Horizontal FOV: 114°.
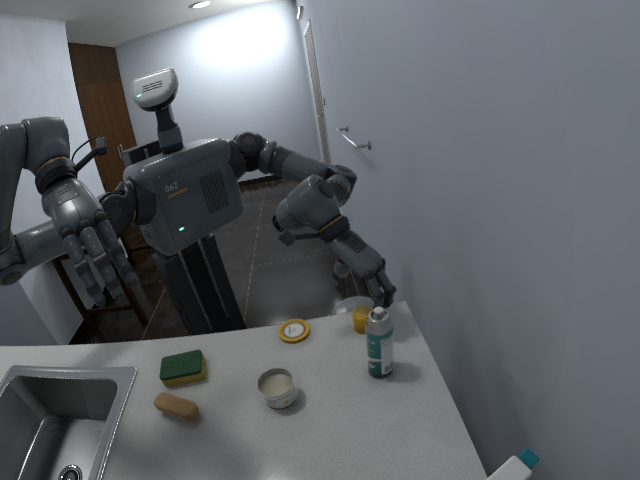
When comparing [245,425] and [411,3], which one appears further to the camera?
[411,3]

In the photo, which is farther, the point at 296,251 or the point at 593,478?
the point at 296,251

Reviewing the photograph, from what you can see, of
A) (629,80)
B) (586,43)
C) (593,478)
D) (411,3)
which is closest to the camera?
(629,80)

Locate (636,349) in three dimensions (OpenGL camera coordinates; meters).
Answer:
(0.358, -0.124, -0.223)

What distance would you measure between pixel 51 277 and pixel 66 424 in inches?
71.45

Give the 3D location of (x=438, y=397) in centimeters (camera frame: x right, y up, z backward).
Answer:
(20.2, -26.9, -48.0)

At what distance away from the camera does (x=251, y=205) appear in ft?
13.34

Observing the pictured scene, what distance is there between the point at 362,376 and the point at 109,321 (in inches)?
99.96

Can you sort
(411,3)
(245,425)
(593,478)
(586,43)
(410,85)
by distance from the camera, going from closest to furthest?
(586,43) → (593,478) → (245,425) → (411,3) → (410,85)

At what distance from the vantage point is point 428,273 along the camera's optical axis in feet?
3.16

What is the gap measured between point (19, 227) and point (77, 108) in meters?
1.41

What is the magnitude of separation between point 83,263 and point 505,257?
639mm

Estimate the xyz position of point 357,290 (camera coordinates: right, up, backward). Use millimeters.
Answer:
(264, -355, -2241)

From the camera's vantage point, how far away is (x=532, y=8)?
0.926 ft

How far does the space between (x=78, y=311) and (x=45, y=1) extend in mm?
2583

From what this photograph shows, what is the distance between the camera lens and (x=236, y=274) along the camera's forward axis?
2.65 metres

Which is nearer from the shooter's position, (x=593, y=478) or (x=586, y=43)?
(x=586, y=43)

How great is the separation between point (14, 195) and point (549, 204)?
784 millimetres

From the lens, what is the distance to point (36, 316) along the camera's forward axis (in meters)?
1.64

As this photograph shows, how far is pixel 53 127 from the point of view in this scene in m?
0.32

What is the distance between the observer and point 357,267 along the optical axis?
1.858ft

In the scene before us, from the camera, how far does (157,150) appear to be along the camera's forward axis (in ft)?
2.79

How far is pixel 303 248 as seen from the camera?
2.88 meters
